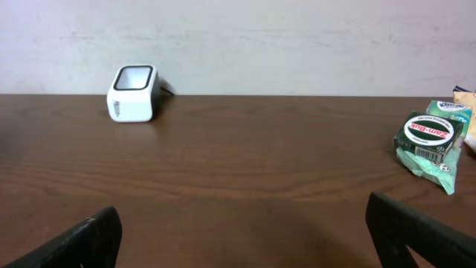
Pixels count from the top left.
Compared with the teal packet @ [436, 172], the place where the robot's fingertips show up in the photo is lower.
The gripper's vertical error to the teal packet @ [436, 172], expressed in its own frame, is 12 cm down.
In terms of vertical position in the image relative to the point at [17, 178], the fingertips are further down.
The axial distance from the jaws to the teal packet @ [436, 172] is 21 cm.
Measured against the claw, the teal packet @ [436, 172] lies right.
